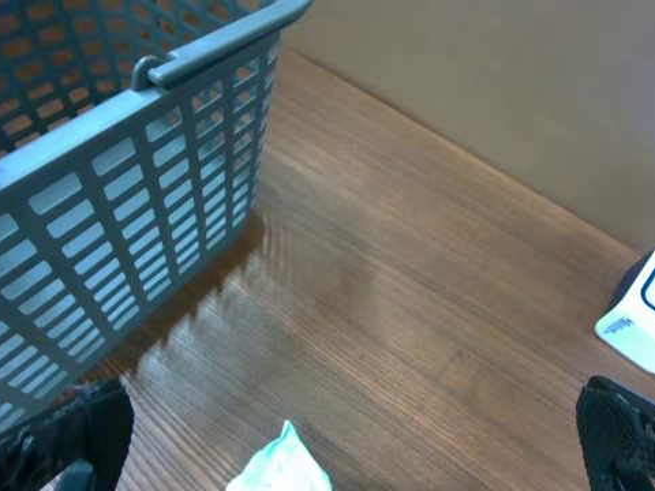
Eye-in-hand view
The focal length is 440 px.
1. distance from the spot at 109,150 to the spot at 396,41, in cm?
About 46.7 cm
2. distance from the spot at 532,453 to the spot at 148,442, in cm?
About 35.5 cm
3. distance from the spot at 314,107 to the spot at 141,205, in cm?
About 41.0 cm
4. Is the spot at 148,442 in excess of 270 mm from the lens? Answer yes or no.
Yes
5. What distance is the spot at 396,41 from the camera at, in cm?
About 59.7 cm
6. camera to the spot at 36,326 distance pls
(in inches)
About 11.5 in
